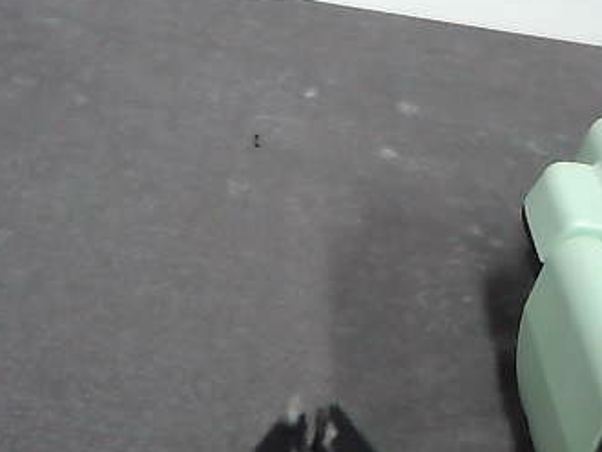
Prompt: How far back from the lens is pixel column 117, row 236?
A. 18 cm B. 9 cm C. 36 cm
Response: C. 36 cm

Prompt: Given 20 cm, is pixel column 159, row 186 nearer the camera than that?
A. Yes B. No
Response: B. No

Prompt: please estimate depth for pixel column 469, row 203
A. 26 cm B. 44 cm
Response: B. 44 cm

